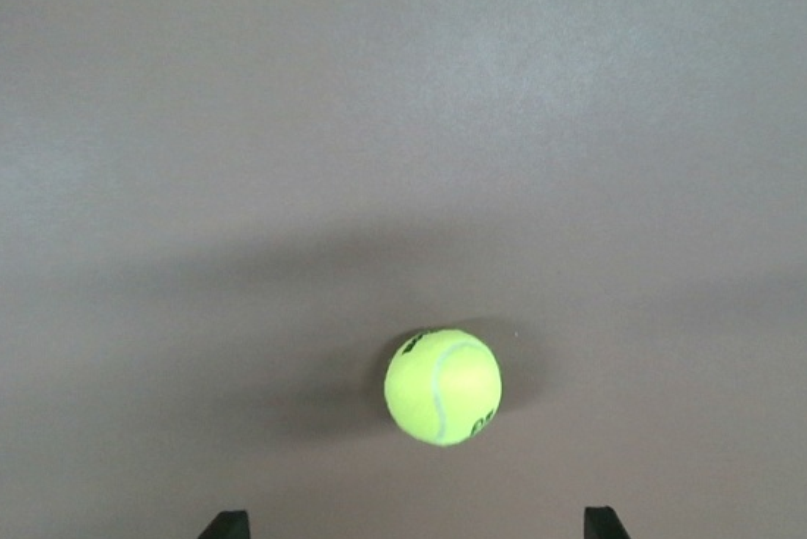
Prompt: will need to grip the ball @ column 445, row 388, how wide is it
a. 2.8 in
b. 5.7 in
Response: a. 2.8 in

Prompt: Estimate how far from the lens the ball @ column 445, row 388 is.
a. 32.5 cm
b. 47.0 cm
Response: a. 32.5 cm

